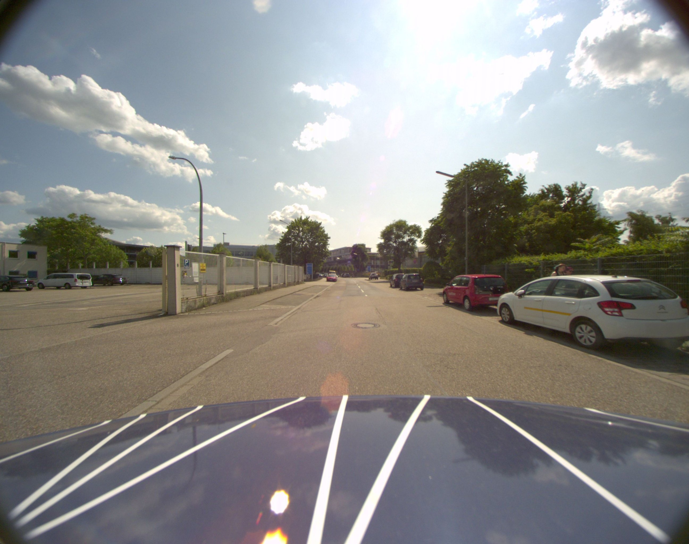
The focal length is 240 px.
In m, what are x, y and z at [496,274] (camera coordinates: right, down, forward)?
(9.23, -0.01, 14.86)

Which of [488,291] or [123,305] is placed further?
[123,305]

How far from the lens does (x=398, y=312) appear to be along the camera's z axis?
34.1 ft

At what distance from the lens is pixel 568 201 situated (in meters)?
22.4

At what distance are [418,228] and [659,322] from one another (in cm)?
4480

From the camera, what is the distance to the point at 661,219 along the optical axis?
43295mm

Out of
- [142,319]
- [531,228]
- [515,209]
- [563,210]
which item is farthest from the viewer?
[531,228]

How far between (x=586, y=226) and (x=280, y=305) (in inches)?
983

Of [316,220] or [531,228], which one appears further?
[316,220]

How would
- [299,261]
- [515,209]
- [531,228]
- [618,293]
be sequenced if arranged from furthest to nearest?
[299,261]
[531,228]
[515,209]
[618,293]

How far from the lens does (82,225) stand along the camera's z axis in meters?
39.5

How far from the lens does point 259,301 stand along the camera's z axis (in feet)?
44.6

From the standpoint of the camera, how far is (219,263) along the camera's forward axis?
11.9 meters

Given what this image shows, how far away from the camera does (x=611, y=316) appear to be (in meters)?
4.59

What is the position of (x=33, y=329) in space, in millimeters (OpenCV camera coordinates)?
(-9589, 1686, 7430)

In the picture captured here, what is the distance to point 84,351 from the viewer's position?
17.3 feet

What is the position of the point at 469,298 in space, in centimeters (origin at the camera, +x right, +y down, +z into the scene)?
(491, 96, 958)

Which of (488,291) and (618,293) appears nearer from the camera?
(618,293)

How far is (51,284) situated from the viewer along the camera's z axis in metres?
28.8

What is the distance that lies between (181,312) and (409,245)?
43029mm

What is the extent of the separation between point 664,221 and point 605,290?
64.0m

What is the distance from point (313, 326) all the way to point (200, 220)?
8.05m

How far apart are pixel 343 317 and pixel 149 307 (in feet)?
32.6
